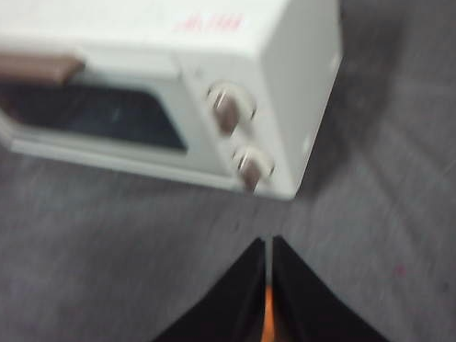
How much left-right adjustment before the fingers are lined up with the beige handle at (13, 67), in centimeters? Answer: It comes to 19.0cm left.
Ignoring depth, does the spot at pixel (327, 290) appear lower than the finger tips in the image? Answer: Yes.
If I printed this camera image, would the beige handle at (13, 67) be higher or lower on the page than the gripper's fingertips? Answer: The beige handle at (13, 67) is higher in the camera image.
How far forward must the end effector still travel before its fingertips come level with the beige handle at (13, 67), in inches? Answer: 8.3in from the fingertips.
